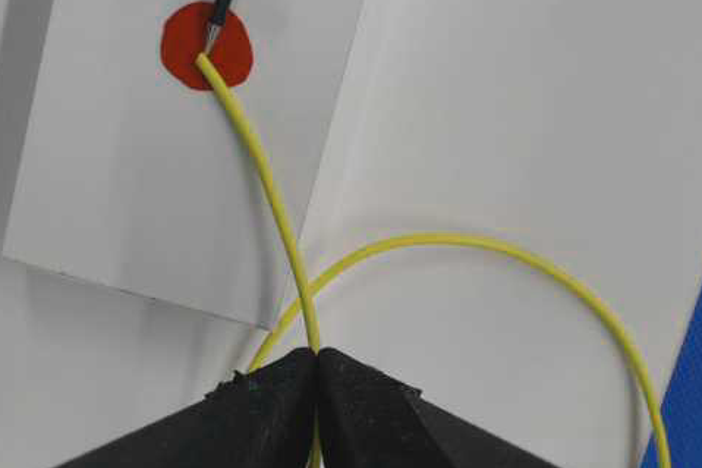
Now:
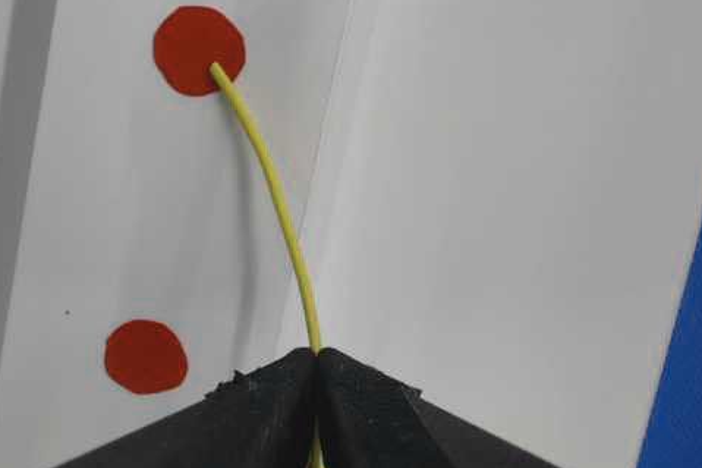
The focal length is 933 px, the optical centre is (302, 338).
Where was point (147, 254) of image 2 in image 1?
out of view
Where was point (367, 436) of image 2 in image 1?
on the gripper
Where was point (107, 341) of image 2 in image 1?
[165, 25]
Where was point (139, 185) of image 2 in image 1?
out of view
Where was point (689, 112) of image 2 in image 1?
out of view
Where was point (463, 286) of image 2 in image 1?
[545, 21]
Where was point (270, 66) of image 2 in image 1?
out of view
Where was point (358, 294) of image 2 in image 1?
[432, 20]
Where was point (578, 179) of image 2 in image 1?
out of view
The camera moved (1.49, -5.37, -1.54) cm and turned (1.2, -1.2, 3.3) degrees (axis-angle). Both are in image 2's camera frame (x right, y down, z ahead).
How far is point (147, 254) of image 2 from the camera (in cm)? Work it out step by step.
In image 1: out of view, so can't triangulate
Depth ~ 18.6 cm
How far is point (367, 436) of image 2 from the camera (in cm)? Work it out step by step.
In image 1: it moves with the camera, so can't triangulate
Depth ~ 10.3 cm
